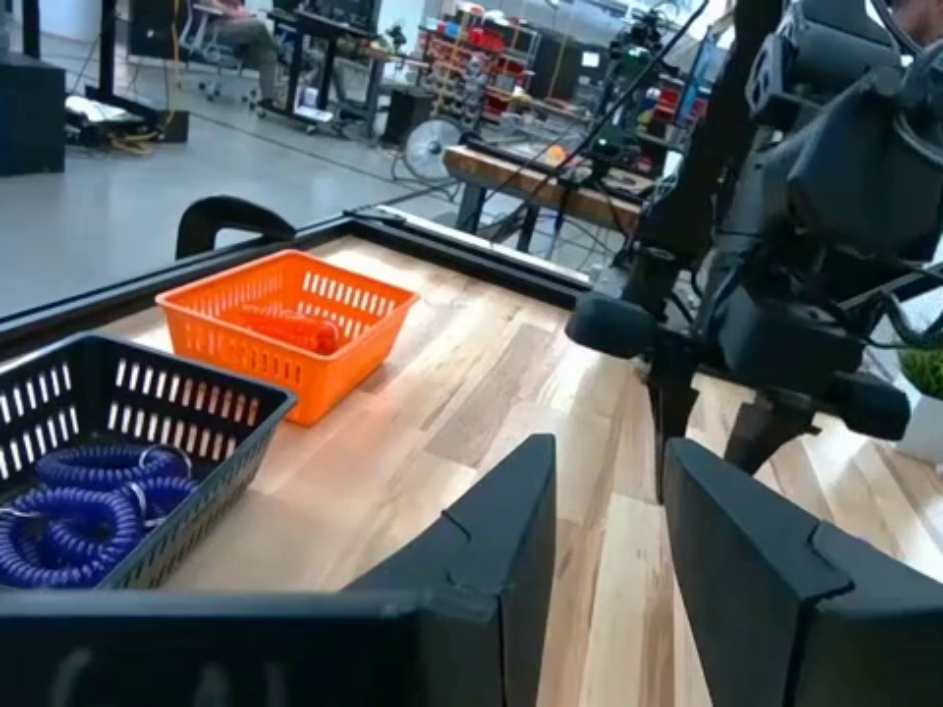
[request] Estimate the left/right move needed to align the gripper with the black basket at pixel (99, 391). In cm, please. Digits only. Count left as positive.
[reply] 25.4
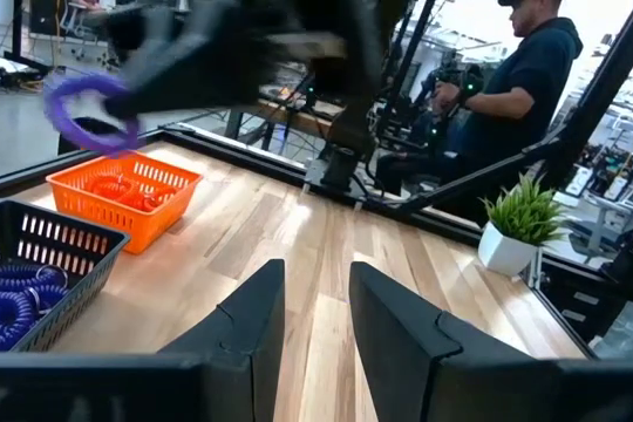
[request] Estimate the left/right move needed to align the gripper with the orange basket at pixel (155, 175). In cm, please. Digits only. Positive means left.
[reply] 19.2
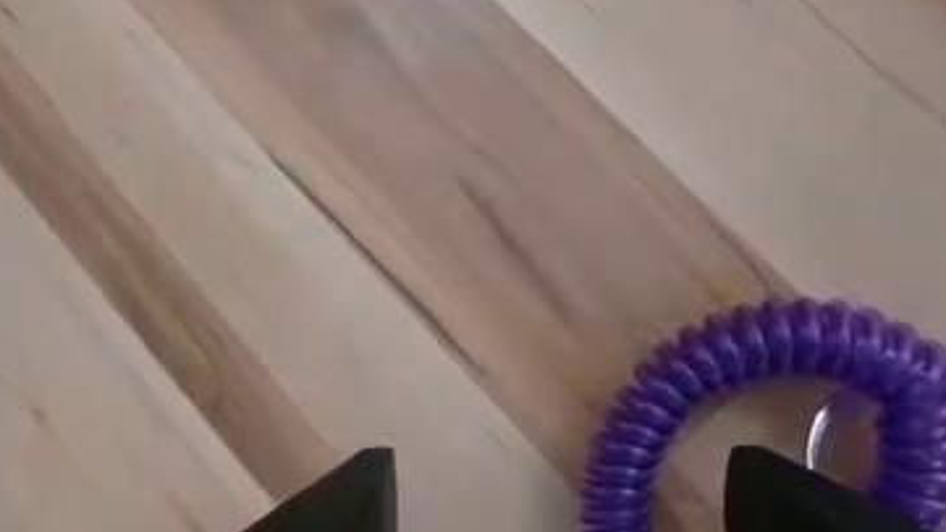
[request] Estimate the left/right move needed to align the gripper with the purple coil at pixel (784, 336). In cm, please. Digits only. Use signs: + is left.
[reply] -2.8
